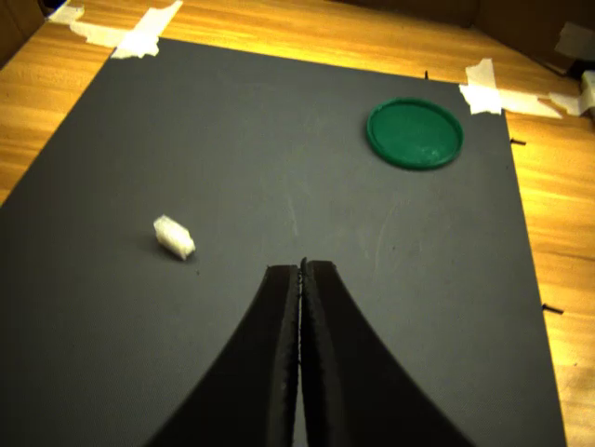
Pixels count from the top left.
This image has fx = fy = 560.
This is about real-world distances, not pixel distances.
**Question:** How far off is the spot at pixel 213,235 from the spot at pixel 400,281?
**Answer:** 11.3 cm.

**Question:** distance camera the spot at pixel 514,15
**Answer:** 44.8 cm.

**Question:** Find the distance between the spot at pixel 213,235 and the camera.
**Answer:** 33.8 cm.

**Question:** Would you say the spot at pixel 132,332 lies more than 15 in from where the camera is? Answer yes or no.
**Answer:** No.

